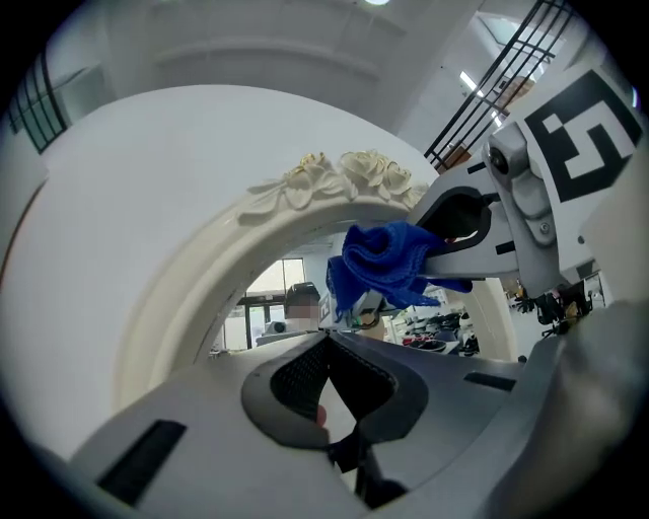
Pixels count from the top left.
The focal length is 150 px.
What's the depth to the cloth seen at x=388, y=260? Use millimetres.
I'd estimate 103 millimetres.
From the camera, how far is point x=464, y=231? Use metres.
Approximately 0.121 metres.
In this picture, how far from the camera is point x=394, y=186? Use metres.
It's roughly 0.171 metres from the lens.
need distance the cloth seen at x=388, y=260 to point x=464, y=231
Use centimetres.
It comes to 10.1 centimetres.
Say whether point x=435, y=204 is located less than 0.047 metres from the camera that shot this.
No
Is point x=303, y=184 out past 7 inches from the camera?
No
